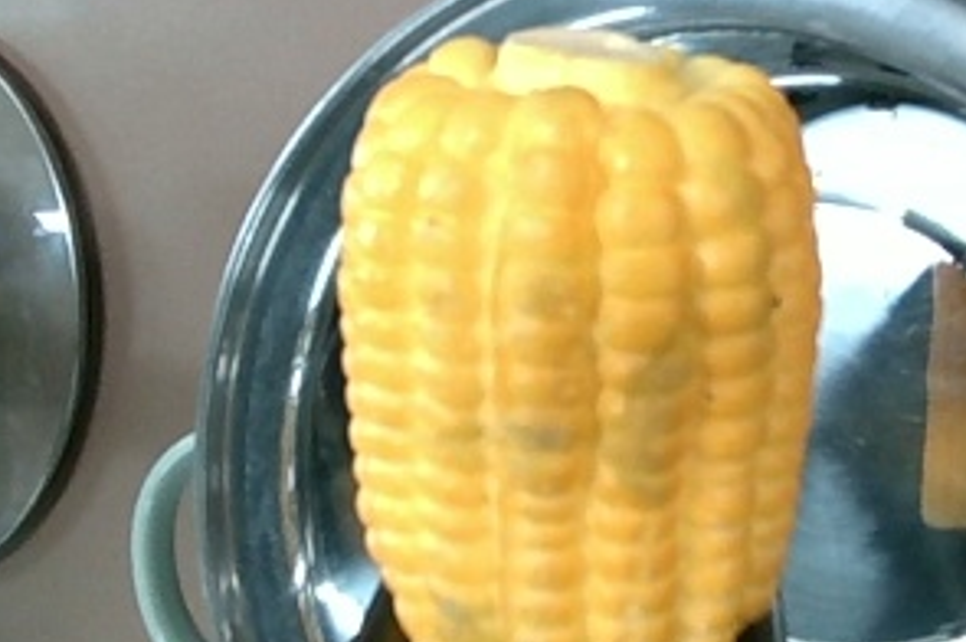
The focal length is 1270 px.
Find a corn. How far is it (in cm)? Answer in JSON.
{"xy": [581, 253], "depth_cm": 11.5}
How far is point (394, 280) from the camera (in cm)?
12.0
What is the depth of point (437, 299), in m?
0.117
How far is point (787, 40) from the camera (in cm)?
25.0
